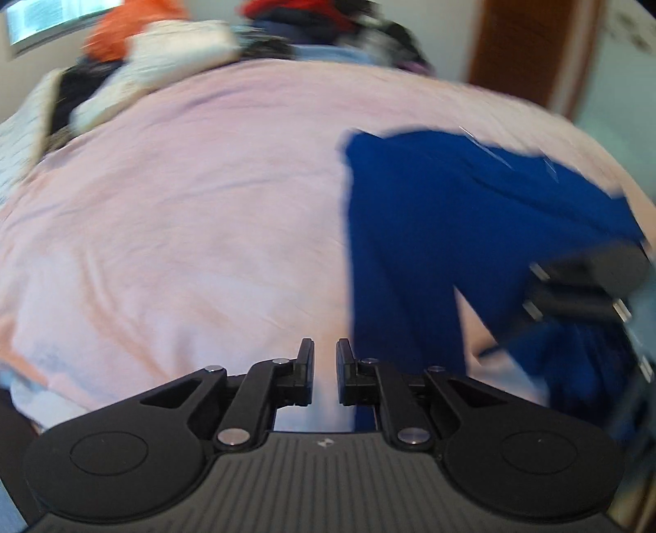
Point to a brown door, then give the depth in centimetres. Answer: [525, 49], 163.2 cm
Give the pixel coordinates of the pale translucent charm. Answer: I don't see the pale translucent charm anywhere in the frame.
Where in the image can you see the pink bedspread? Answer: [185, 230]
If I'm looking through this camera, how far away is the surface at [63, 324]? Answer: ~17.2 cm
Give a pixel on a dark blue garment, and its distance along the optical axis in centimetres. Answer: [443, 230], 28.1 cm
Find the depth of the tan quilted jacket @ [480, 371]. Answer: I'd need a view that shows the tan quilted jacket, and this one doesn't.
